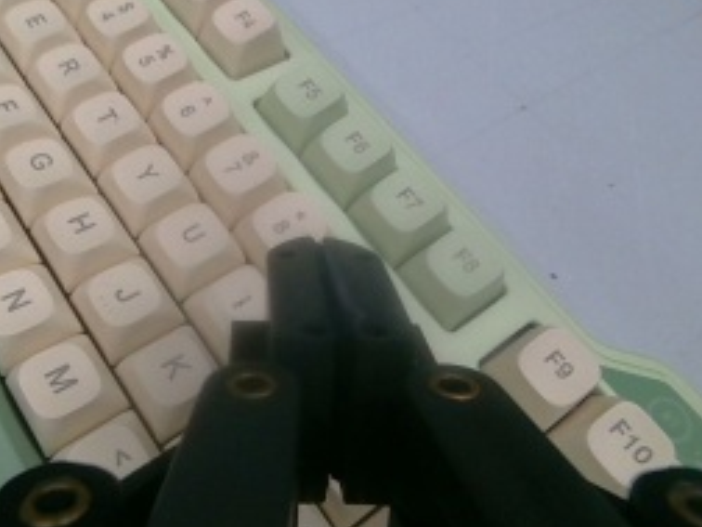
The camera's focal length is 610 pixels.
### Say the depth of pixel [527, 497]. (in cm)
Pixel [527, 497] sits about 5.8 cm away.

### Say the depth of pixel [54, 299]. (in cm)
Pixel [54, 299] sits about 11.4 cm away.

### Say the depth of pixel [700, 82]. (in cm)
Pixel [700, 82] sits about 27.5 cm away.

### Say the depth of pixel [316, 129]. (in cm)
Pixel [316, 129] sits about 14.9 cm away.

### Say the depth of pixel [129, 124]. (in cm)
Pixel [129, 124] sits about 13.8 cm away.

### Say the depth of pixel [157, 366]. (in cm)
Pixel [157, 366] sits about 11.2 cm away.

